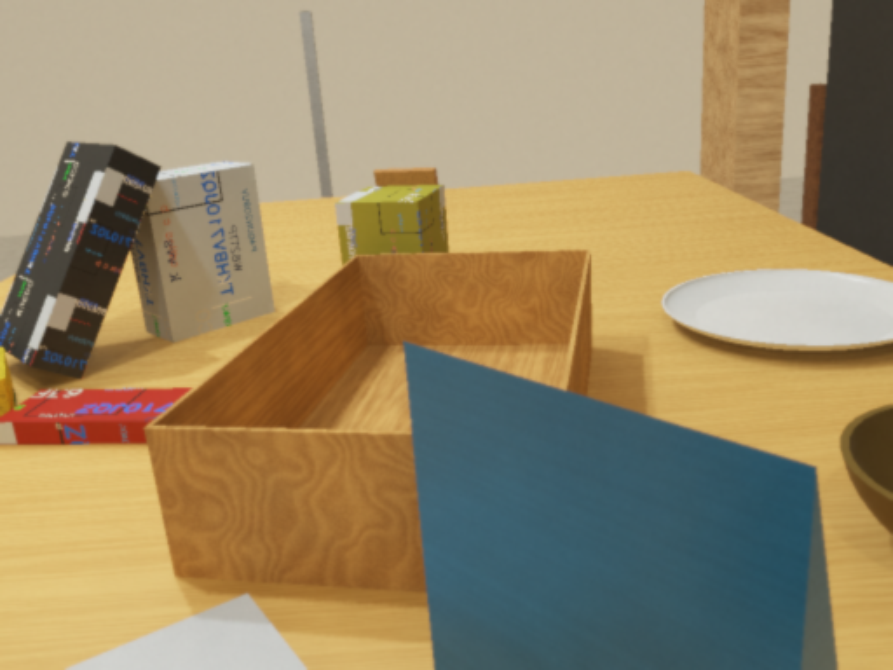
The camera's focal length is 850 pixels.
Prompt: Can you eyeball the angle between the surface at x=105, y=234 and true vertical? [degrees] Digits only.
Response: 0

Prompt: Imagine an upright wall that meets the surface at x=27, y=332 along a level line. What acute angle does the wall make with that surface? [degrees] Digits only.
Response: 33

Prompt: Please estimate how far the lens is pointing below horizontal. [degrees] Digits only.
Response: 19

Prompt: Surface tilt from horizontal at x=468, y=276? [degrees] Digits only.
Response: 90

